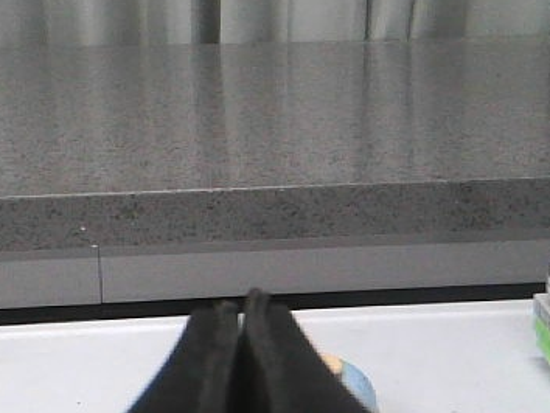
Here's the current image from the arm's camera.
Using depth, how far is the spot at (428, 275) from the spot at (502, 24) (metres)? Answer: approx. 0.779 m
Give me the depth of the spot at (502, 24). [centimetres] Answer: approx. 122.0 cm
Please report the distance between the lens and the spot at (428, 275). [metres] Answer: approx. 0.565 m
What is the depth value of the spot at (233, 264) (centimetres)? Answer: approx. 54.3 cm
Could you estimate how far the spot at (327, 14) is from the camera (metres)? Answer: approx. 1.131 m
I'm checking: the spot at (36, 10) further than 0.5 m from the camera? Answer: yes
